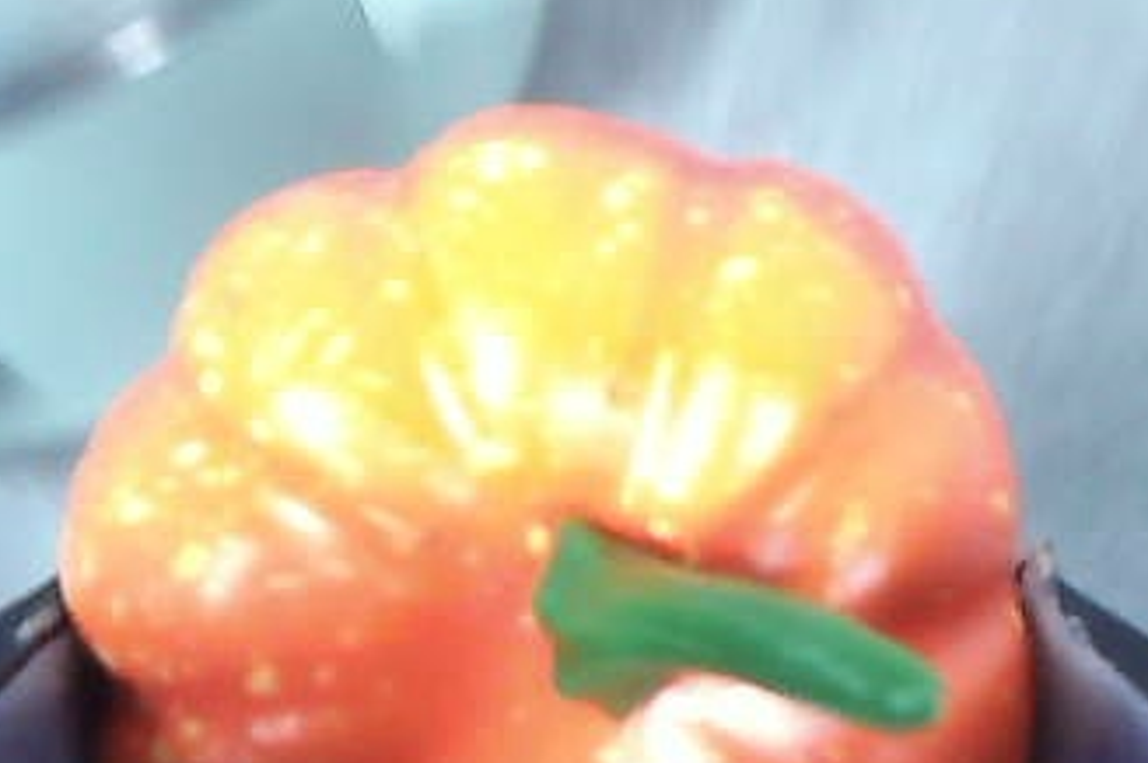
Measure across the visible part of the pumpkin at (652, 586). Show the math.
Physical size ≈ 6.3 cm
Edges: (77, 625), (1013, 562)
Size in the image = √((1013 − 77)² + (625 − 562)²) = 938 px
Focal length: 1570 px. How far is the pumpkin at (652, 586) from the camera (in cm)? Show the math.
Depth = focal length × physical size ÷ size in the image = 1570 × 6.3 ÷ 938 = 10.5 cm
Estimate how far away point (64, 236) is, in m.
0.272
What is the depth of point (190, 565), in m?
0.100
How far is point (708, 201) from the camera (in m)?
0.114
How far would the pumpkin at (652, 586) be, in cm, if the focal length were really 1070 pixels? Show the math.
Depth = focal length × physical size ÷ size in the image = 1070 × 6.3 ÷ 938 = 7.2 cm
